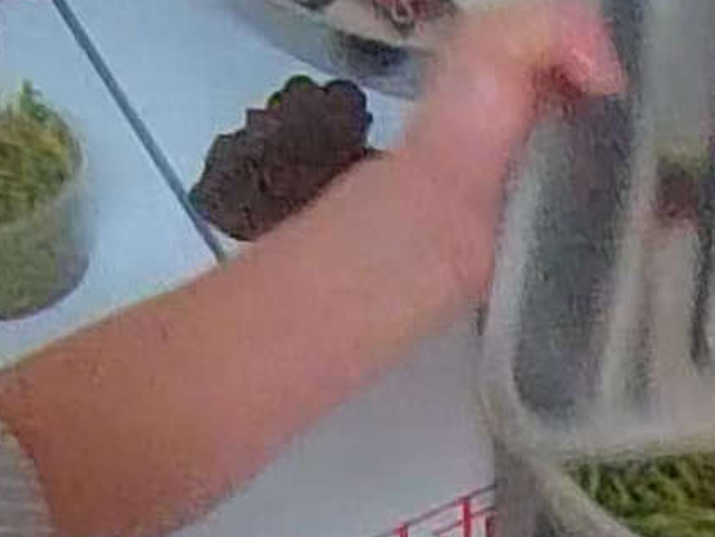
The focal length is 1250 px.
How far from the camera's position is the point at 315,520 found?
1.082 m

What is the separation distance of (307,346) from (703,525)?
0.372 meters

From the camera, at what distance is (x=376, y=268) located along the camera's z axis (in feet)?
1.498

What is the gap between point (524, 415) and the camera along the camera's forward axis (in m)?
0.350

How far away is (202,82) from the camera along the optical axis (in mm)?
1009

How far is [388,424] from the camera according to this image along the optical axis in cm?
108.9

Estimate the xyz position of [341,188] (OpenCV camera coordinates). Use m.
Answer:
(-0.005, -0.027, 0.436)

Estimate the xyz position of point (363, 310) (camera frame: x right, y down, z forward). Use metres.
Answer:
(0.002, 0.016, 0.467)

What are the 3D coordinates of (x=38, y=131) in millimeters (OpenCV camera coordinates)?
(-194, -82, 803)

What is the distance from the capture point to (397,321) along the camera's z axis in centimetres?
46.9

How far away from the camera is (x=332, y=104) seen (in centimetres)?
92.5

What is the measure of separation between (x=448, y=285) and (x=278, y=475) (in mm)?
674

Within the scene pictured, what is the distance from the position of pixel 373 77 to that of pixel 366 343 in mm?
451

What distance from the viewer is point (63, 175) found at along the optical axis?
2.572 ft

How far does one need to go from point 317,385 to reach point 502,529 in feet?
2.191

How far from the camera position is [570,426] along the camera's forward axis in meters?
0.337
